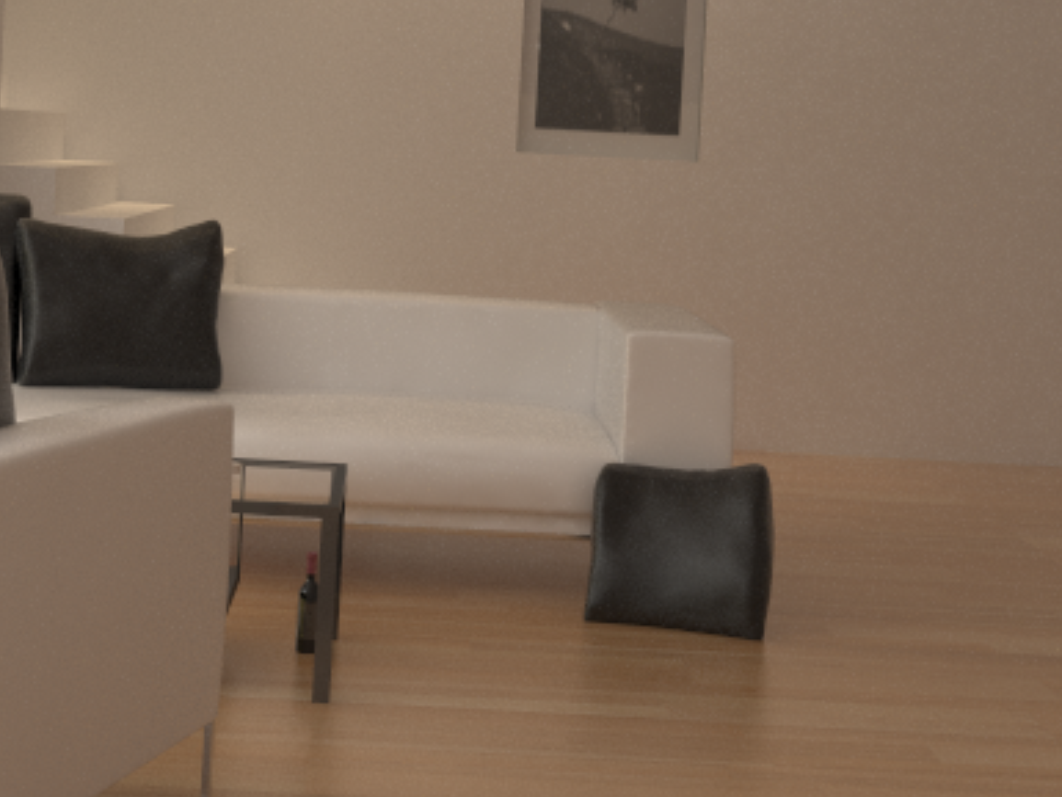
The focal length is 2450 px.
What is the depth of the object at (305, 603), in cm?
579.4
